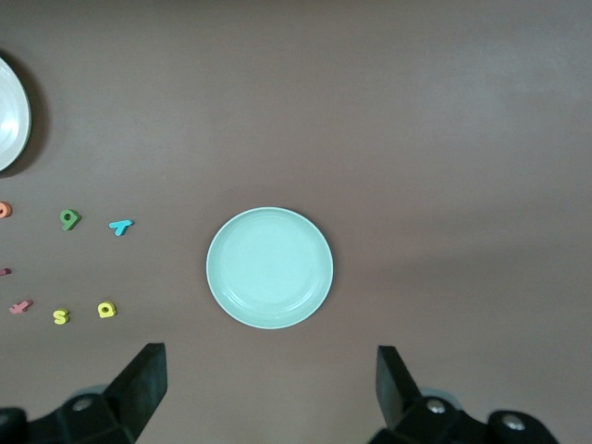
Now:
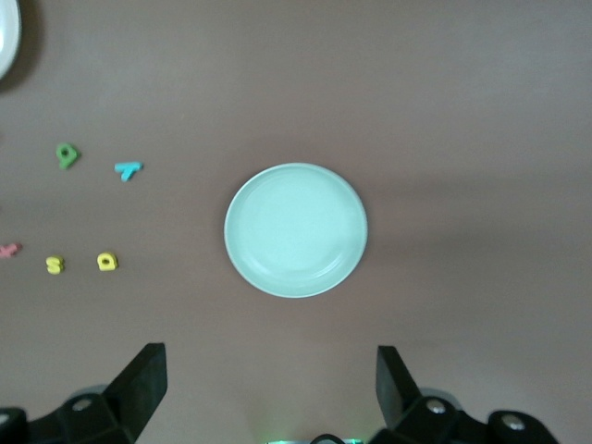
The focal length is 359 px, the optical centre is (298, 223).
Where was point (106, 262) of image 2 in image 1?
[106, 310]
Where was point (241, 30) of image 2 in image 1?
[207, 103]
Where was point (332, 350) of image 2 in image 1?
[318, 377]
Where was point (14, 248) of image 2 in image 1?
[25, 304]
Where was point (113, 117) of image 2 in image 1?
[106, 183]
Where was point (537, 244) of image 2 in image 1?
[494, 260]
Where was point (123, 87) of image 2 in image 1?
[113, 158]
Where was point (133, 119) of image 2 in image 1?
[123, 184]
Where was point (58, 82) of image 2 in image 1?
[61, 160]
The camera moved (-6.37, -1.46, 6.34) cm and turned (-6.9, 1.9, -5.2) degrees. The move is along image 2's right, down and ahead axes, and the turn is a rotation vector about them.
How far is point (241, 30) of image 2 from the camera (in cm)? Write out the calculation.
Match in image 1: (207, 103)
Lens distortion: small
With the camera's turn undone = (207, 103) rotated by (6.9, -1.9, 5.2) degrees = (203, 42)
Parallax in x = 203 − 241 = -38 px
Pixels from centre = 203 − 298 = -95 px
Depth = (focal length × move right − pixels from centre × move ahead) ÷ parallax = (359 × (-6.37) − (-95) × 6.34) ÷ (-38) = (-2286.83 − (-602.3)) ÷ (-38) = -1684.53 ÷ (-38) = 44.3 cm
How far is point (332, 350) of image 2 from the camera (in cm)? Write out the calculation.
Match in image 1: (318, 377)
Lens distortion: small
With the camera's turn undone = (318, 377) rotated by (6.9, -1.9, 5.2) degrees = (294, 329)
Parallax in x = 294 − 332 = -38 px
Pixels from centre = 294 − 298 = -4 px
Depth = (focal length × move right − pixels from centre × move ahead) ÷ parallax = (359 × (-6.37) − (-4) × 6.34) ÷ (-38) = (-2286.83 − (-25.36)) ÷ (-38) = -2261.47 ÷ (-38) = 59.5 cm
